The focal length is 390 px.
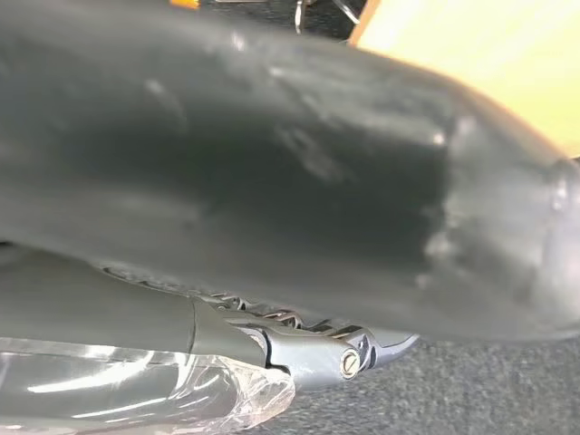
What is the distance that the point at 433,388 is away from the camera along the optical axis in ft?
2.806

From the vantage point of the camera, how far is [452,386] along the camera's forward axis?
33.91 inches

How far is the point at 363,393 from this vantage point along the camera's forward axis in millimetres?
834

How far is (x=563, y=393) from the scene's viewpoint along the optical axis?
2.978 feet

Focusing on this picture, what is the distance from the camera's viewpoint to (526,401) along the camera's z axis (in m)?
0.890

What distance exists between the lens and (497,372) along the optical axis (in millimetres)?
881

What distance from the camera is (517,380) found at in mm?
889

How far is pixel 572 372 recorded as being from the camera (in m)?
0.915

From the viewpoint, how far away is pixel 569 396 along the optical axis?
0.910m
